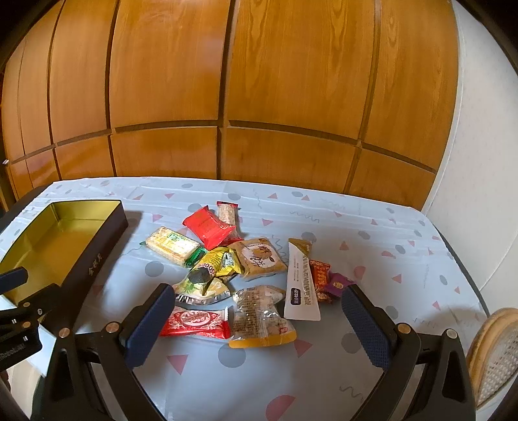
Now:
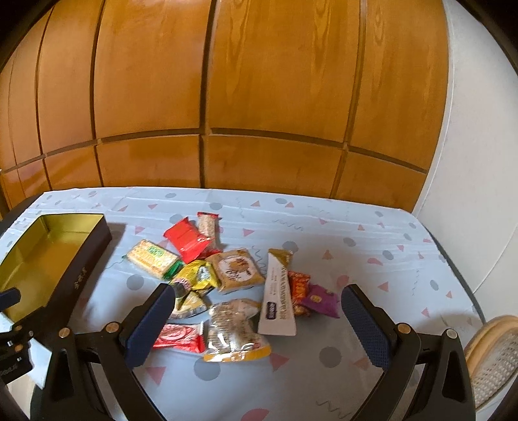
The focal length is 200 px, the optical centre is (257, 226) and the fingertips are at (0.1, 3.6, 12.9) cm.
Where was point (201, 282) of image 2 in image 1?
[224, 268]
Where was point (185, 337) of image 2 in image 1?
[211, 323]
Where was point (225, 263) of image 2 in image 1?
[248, 250]
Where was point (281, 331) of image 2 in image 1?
[306, 316]
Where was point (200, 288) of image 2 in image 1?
[223, 274]
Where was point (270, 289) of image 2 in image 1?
[294, 276]
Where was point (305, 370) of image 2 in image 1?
[329, 355]
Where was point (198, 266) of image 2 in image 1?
[222, 252]
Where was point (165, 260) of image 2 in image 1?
[186, 247]
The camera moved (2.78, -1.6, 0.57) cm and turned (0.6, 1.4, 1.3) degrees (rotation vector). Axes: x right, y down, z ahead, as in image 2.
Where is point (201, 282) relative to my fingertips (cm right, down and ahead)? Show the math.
In image 1: (224, 268)
Lens distortion: too large to triangulate
Estimated depth ≈ 26.8 cm
Right of the camera ≈ -8.0 cm
Down from the camera ≈ 8.0 cm
From the fingertips = (right, down, depth) − fingertips = (-8.0, 8.0, 26.8) − (0.1, 3.6, 12.9) = (-8.1, 4.4, 13.9) cm
Is that point where the fingertips would close? no
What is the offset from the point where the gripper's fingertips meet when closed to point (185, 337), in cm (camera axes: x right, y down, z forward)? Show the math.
In image 1: (211, 323)
Lens distortion: too large to triangulate
Estimated depth ≈ 19.6 cm
Right of the camera ≈ -8.4 cm
Down from the camera ≈ 13.0 cm
From the fingertips = (right, down, depth) − fingertips = (-8.4, 13.0, 19.6) − (0.1, 3.6, 12.9) = (-8.5, 9.4, 6.7) cm
Is that point where the fingertips would close? no
